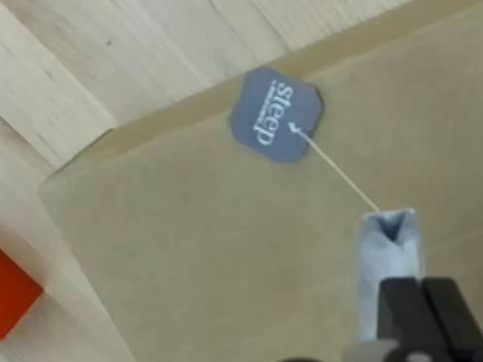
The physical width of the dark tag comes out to 3 centimetres.
